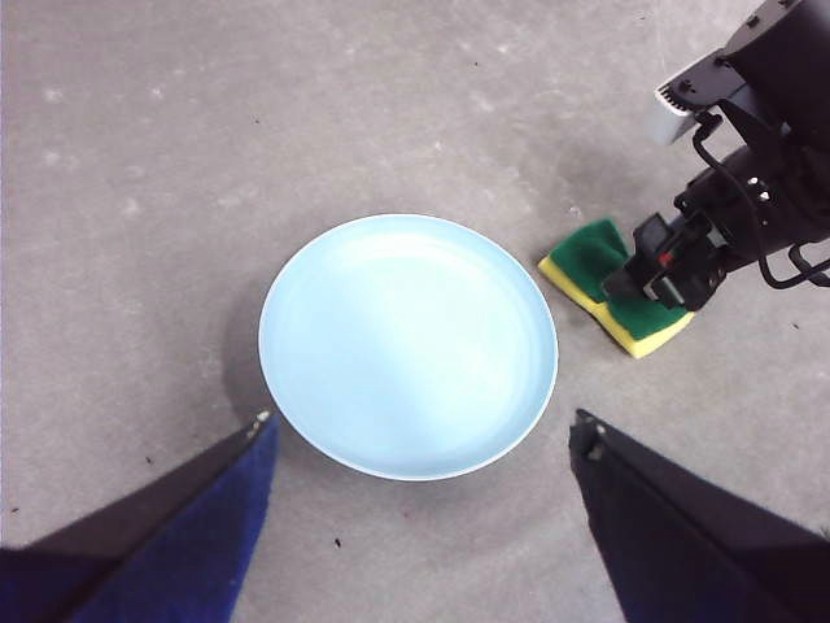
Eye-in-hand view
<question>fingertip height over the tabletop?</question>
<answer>24.7cm</answer>
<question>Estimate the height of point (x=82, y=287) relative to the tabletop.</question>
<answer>0.0cm</answer>
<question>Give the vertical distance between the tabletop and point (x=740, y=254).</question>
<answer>11.3cm</answer>
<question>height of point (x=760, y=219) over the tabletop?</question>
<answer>14.1cm</answer>
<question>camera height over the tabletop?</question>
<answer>37.4cm</answer>
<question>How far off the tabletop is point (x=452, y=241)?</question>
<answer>1.7cm</answer>
